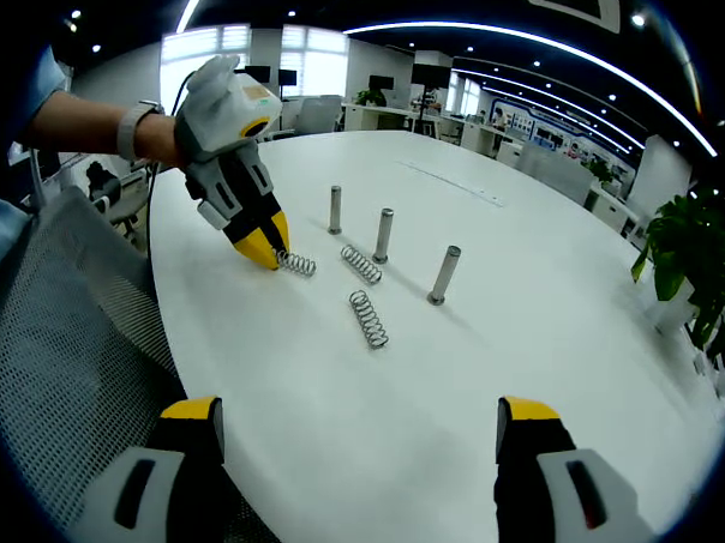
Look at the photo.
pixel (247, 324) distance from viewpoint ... 19.6 cm.
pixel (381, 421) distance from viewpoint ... 14.6 cm.
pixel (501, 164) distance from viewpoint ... 89.6 cm.
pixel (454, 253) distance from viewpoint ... 20.0 cm.
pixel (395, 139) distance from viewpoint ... 91.9 cm.
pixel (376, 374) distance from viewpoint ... 17.3 cm.
